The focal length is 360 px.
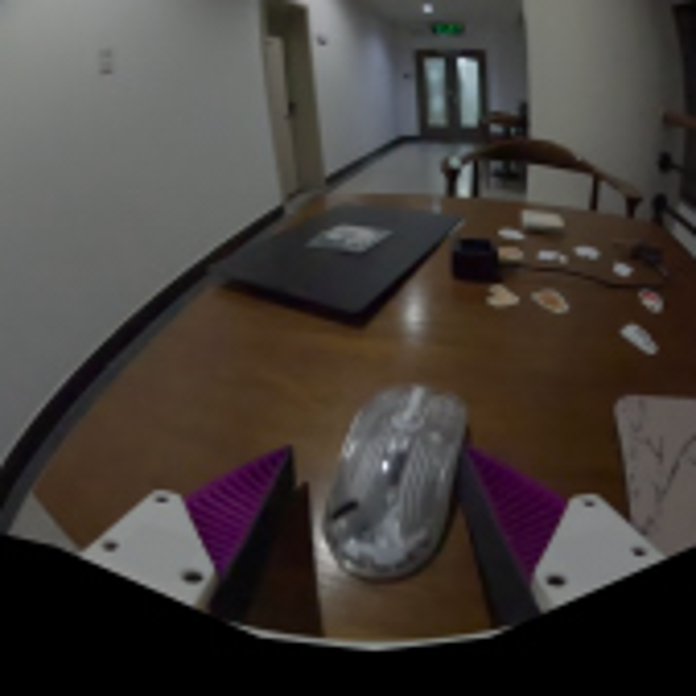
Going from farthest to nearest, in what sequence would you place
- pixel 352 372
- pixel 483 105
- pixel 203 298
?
pixel 483 105, pixel 203 298, pixel 352 372

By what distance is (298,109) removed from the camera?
307.7cm

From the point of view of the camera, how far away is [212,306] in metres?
0.389

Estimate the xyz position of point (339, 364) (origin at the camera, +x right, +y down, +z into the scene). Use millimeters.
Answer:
(-7, 13, 287)

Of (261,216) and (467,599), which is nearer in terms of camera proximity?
(467,599)

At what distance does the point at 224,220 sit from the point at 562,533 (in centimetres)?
254.8

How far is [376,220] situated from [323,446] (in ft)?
1.297

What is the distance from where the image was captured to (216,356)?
314mm

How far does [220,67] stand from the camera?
1.710m

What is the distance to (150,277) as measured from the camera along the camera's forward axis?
176.9cm

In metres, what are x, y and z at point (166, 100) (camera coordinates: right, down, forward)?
(-1.052, -1.338, 1.449)

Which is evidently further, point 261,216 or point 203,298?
point 261,216

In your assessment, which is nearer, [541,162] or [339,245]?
[339,245]

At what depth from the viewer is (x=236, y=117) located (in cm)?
206.0

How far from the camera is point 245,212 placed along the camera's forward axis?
2.468 m

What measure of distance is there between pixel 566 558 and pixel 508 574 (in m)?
0.017

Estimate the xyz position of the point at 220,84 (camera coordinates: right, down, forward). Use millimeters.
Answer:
(-889, -1703, 1783)

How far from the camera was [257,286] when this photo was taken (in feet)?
1.272

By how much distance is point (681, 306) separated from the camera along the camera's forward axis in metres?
0.281

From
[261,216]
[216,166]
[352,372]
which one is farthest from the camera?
[261,216]

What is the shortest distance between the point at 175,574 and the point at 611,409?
10.69 inches

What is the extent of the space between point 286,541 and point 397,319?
21.8cm

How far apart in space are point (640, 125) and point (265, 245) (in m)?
1.491
